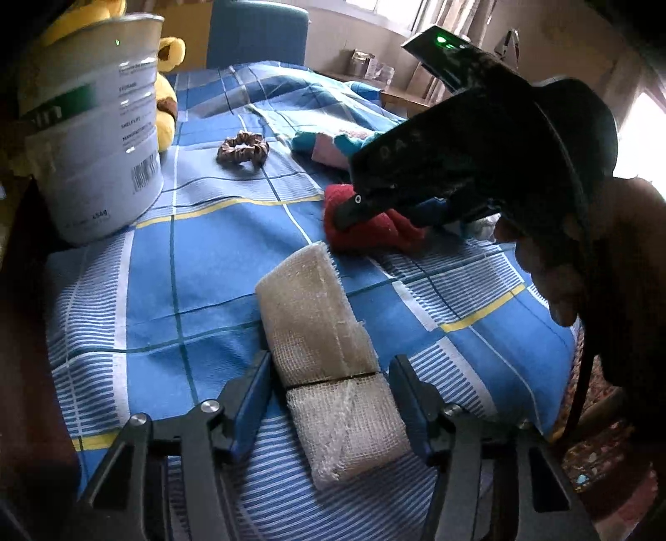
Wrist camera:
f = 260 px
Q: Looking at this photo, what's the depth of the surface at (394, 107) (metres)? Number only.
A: 0.780
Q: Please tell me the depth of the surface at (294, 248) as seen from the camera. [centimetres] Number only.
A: 17.4
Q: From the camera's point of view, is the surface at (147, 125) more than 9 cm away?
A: Yes
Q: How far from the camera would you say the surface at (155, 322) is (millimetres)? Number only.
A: 117
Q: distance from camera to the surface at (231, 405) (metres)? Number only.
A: 0.078
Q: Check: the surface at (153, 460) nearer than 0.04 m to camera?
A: No
